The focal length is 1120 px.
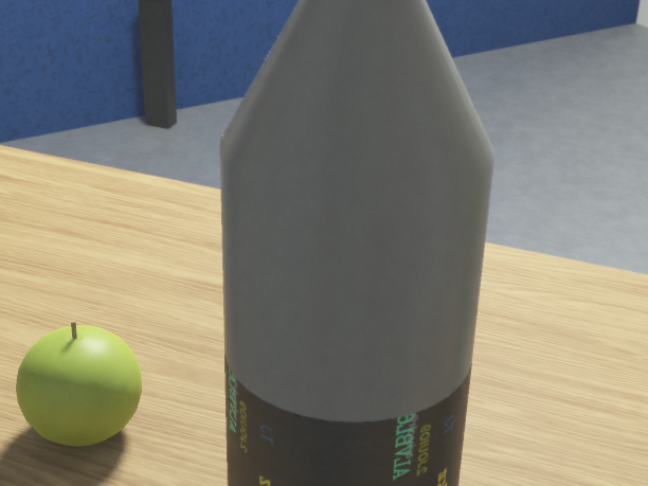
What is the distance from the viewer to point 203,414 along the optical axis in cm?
61.1

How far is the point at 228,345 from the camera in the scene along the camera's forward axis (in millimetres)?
380

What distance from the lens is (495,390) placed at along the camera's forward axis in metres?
0.64

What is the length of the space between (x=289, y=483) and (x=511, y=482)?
22.3 centimetres

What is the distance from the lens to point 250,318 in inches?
14.07

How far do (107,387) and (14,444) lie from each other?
0.07m

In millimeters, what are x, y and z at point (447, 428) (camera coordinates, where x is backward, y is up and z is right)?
(-380, -63, 42)

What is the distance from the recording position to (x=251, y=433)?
0.38m

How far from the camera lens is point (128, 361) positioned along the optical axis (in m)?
0.57

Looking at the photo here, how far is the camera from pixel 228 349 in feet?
1.25

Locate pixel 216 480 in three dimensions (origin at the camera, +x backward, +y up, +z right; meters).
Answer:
(-0.564, -0.120, -0.054)

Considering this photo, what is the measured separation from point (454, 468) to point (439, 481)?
1.2 centimetres

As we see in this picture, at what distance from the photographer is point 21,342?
0.67 meters

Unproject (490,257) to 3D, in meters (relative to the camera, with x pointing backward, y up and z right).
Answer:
(-0.772, -0.010, 0.115)

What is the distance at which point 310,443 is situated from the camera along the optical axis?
0.36 meters

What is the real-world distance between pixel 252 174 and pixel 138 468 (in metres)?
0.28

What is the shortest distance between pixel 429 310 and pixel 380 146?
0.06 m
